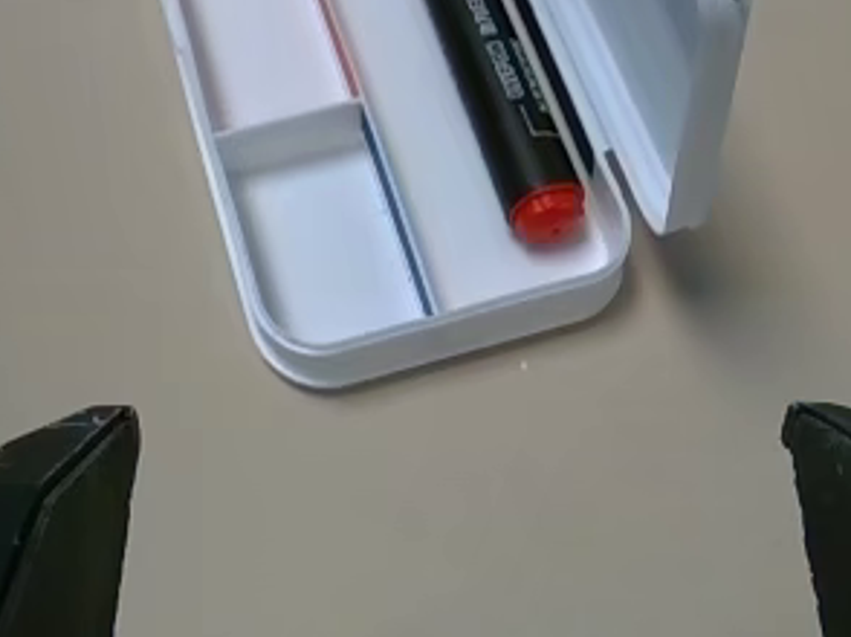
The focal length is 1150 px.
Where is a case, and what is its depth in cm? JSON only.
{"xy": [331, 238], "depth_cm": 26.3}
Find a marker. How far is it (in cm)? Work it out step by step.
Pixel: (476, 33)
Edge pixels: (446, 55), (514, 29)
Apparent span = √((514 − 446)² + (55 − 29)²) = 73 px
Actual span ≈ 1.7 cm
Depth = focal length × actual span / apparent span = 1150 × 1.7 / 73 = 26.8 cm
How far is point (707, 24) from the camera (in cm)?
17.5
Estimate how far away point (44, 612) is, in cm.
9.7
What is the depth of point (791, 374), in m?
0.250
